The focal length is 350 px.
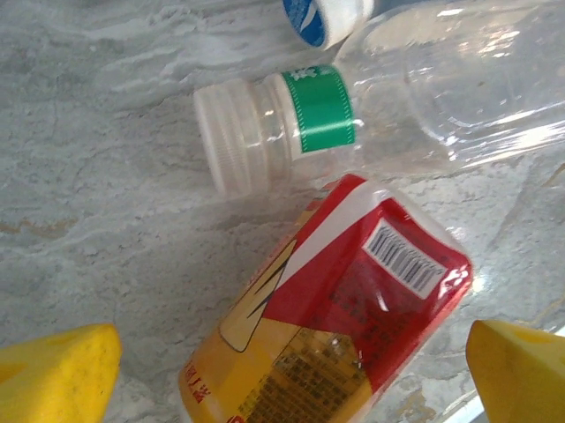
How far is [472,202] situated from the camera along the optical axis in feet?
0.55

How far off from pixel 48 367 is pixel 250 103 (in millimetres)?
85

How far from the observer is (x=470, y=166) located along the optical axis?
16.7 centimetres

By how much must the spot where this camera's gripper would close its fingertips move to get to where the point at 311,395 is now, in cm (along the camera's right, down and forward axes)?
(0.5, 1.6, 0.3)

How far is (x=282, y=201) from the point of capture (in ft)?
0.51

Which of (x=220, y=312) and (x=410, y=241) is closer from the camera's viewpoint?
(x=410, y=241)

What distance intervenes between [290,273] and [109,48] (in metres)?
0.12

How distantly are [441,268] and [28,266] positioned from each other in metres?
0.15

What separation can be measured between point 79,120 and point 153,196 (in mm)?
44

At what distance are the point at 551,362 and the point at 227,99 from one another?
0.343 feet

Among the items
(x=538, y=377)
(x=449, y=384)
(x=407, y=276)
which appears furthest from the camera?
(x=449, y=384)

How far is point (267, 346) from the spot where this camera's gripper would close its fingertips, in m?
0.01

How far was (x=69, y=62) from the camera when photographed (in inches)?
5.64

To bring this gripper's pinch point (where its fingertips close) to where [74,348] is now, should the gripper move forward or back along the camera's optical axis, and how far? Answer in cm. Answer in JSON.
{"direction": "back", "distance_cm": 1.7}

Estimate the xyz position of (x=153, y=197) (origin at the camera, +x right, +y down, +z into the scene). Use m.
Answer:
(-0.056, -0.006, 0.146)

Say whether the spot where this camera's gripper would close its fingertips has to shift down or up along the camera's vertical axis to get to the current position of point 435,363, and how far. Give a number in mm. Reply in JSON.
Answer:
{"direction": "down", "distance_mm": 36}

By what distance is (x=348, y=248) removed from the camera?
0.328 ft

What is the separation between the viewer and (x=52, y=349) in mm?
75

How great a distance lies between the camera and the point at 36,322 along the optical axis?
138 millimetres

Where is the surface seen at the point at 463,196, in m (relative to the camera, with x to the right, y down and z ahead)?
(0.085, -0.008, 0.166)

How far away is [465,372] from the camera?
163mm

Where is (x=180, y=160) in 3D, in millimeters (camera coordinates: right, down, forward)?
(-45, -22, 148)

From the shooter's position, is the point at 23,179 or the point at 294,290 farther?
the point at 23,179

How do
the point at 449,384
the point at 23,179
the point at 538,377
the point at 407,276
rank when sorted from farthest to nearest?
the point at 449,384 → the point at 23,179 → the point at 407,276 → the point at 538,377

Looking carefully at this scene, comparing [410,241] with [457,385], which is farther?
[457,385]

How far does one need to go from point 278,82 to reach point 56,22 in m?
0.11

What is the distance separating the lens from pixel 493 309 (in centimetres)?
16.6
